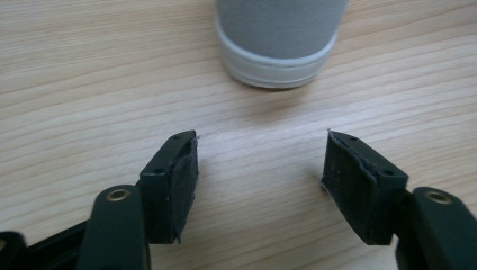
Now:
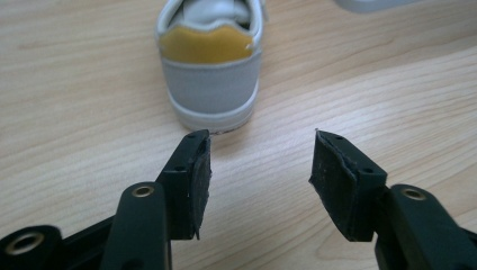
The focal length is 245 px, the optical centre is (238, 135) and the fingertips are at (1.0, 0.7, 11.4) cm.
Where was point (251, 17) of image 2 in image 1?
out of view
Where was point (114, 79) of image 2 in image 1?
[147, 13]
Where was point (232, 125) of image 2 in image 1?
[296, 80]
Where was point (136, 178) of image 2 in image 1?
[166, 135]
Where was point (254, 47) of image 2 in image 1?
out of view
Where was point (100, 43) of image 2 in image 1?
out of view
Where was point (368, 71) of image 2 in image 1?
[471, 33]
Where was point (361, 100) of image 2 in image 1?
[461, 69]
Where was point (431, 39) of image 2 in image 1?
out of view
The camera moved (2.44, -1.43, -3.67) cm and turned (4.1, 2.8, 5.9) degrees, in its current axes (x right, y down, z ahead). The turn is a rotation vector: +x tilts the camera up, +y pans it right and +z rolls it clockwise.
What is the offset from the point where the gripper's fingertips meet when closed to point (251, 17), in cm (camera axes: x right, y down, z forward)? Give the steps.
Same point in image 1: out of view, so can't triangulate
Depth ≈ 14.7 cm
Right of the camera = (x − centre x) × depth / focal length = (251 − 238) × 14.7 / 245 = 0.8 cm
Down from the camera = (y − centre y) × depth / focal length = (17 − 135) × 14.7 / 245 = -7.1 cm
From the fingertips = (right, down, depth) − fingertips = (0.8, -7.1, 14.7) − (1.0, 0.7, 11.4) = (-0.2, -7.8, 3.3) cm
Between the fingers? no
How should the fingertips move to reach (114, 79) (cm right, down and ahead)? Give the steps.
Same point in image 1: (147, 13)
Lens distortion: small
Without the rotation = (147, 13) rotated by (-4.1, -2.8, -5.9) degrees = (125, 42)
Shift in y = 42 − 79 = -37 px
Pixels from centre = 42 − 135 = -93 px
Depth = (focal length × move down − pixels from centre × move ahead) / shift = (245 × (-1.43) − (-93) × (-3.67)) / (-37) = (-350.35 − 341.31) / (-37) = -691.66 / (-37) = 18.7 cm
Right of the camera = (x − centre x) × depth / focal length = (114 − 238) × 18.7 / 245 = -9.5 cm
Down from the camera = (y − centre y) × depth / focal length = (79 − 135) × 18.7 / 245 = -4.3 cm
From the fingertips = (right, down, depth) − fingertips = (-9.5, -4.3, 18.7) − (1.0, 0.7, 11.4) = (-10.5, -5.0, 7.3) cm
Between the fingers? no
